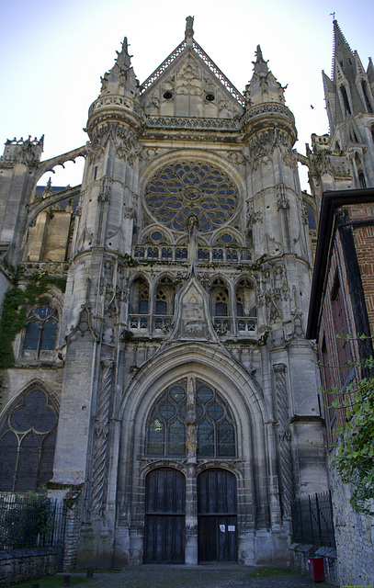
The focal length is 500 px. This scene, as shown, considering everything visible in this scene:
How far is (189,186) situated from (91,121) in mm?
5308

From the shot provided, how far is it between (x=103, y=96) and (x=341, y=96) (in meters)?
18.6

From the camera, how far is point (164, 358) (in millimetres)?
17641

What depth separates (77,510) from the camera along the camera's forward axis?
14156 millimetres

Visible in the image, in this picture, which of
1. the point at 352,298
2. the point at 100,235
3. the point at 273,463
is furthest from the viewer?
the point at 100,235

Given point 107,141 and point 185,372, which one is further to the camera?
point 107,141

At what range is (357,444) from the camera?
20.3ft

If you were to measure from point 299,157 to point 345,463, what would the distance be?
1986cm

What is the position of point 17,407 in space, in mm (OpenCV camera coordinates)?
(-6081, 4059, 18047)

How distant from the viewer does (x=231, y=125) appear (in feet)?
80.5

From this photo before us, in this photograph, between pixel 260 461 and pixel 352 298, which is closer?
pixel 352 298

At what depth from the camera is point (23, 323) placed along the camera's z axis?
19438mm

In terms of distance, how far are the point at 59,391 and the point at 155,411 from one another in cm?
362

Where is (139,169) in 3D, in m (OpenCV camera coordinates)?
(-2.16, -5.63, 22.83)

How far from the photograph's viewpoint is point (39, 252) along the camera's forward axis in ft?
75.4

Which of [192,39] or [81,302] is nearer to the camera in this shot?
[81,302]

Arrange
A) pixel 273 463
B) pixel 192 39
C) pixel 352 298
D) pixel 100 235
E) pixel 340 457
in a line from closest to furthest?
pixel 340 457 < pixel 352 298 < pixel 273 463 < pixel 100 235 < pixel 192 39

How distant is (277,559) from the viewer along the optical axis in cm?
1496

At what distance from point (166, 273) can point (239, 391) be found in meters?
5.40

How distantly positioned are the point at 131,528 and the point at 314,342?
849 centimetres

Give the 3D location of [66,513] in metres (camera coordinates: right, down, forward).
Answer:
(-3.34, 6.08, 13.99)

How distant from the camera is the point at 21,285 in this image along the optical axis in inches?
803

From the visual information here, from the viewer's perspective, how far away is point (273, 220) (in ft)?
67.4
